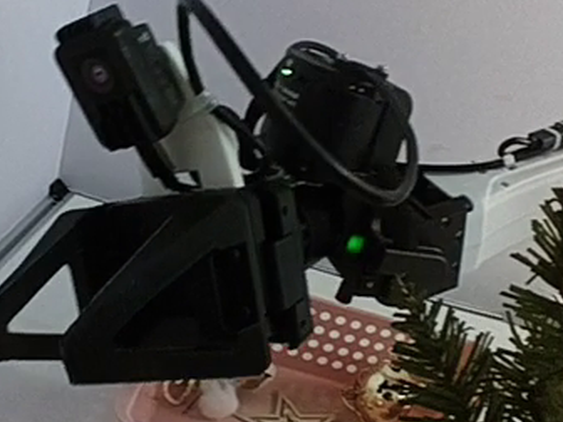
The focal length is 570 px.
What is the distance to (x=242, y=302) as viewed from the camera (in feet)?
0.658

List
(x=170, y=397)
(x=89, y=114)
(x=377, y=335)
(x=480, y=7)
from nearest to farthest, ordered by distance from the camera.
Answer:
1. (x=89, y=114)
2. (x=170, y=397)
3. (x=377, y=335)
4. (x=480, y=7)

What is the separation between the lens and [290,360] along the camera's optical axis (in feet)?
1.741

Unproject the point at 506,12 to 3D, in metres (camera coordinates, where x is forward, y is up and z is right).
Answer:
(0.646, 0.238, 0.287)

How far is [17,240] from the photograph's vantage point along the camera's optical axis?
0.609m

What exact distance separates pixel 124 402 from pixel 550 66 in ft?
2.090

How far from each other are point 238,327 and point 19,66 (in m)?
0.439

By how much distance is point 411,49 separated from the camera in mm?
671

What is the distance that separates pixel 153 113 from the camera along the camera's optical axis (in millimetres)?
210

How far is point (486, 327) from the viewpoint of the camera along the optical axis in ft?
2.400

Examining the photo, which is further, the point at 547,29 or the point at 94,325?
the point at 547,29

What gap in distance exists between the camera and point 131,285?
166mm

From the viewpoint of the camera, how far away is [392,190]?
0.293m

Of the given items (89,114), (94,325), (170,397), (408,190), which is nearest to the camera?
(94,325)

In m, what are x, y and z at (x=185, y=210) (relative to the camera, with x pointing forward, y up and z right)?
(0.195, 0.000, -0.033)

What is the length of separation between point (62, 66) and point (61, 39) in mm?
11

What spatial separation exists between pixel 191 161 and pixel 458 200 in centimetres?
17.4

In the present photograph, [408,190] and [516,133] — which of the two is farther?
[516,133]

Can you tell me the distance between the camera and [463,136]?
28.18 inches

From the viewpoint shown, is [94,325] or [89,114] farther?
[89,114]

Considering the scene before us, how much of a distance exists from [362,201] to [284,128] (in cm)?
5.9

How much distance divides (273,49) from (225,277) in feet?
1.718

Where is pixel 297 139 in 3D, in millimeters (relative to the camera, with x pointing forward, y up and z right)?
(269, 34, 8)
